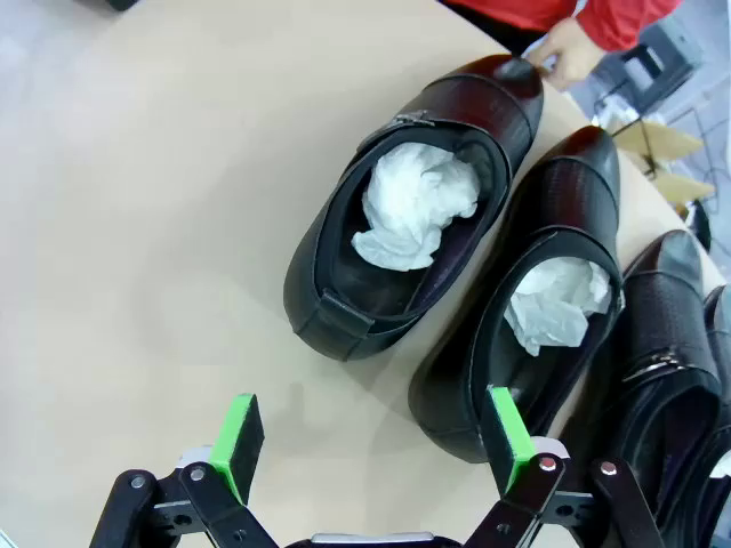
1. How far does the point at 47,359 sit from the shoes at 332,312 in inches?
8
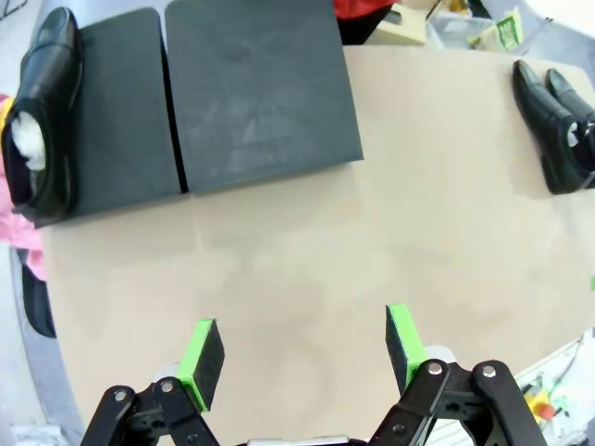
2. How far does the black stand at 260,85 sit from the point at 474,162 in inches?
14
